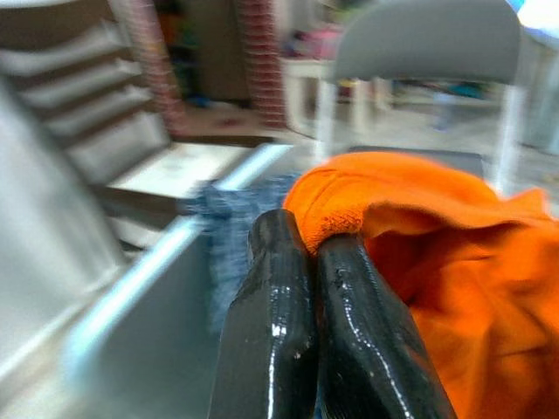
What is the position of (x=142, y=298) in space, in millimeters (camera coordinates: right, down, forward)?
(-119, 76, 303)

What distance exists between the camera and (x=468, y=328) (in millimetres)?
103

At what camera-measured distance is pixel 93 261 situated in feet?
3.550

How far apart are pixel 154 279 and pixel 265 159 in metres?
0.223

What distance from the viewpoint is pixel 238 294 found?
69mm

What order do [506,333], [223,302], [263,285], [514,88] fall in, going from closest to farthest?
[263,285] < [506,333] < [223,302] < [514,88]

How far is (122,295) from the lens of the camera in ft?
0.967

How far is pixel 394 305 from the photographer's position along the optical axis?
0.062 meters

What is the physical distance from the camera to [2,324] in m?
0.884

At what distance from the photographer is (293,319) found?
0.060 metres

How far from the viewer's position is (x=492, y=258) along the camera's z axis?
0.121 meters

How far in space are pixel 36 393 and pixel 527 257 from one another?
3.924 feet

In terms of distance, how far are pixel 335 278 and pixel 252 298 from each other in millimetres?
16

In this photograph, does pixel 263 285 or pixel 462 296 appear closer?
pixel 263 285

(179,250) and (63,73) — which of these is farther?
(63,73)

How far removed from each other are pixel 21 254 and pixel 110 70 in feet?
1.849

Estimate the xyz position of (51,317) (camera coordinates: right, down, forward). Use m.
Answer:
(-0.648, 0.305, 0.993)

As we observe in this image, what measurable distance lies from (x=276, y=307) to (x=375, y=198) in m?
0.039

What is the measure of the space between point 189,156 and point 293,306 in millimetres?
991

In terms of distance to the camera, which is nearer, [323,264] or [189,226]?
[323,264]

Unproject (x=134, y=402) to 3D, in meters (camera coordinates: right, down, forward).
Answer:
(-0.124, 0.162, 0.295)

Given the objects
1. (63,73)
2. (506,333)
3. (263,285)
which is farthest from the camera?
(63,73)

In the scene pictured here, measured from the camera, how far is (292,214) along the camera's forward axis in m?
0.084
